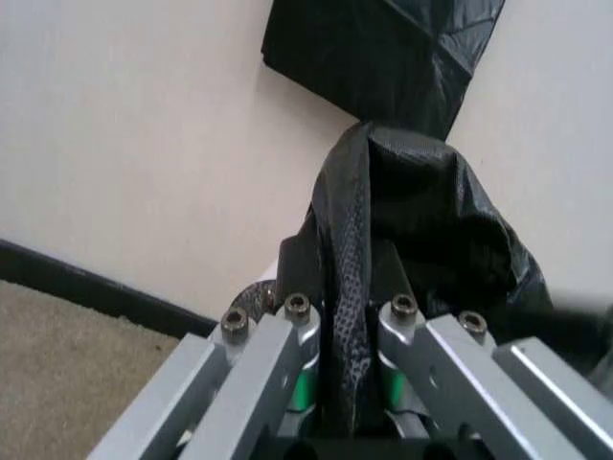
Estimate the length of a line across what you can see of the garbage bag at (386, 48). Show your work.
True size: about 31.3 cm
Opposite edges: (268, 19), (475, 70)
Size in the image = sqrt((475 - 268)^2 + (70 - 19)^2) = 213 px
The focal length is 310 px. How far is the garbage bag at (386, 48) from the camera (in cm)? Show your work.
Depth = focal length * true size / size in the image = 310 * 31.3 / 213 = 45.6 cm
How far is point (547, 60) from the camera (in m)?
0.493
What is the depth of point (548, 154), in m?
0.538
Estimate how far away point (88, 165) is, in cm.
47.9
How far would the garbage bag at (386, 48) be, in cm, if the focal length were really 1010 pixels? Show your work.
Depth = focal length * true size / size in the image = 1010 * 31.3 / 213 = 148.4 cm
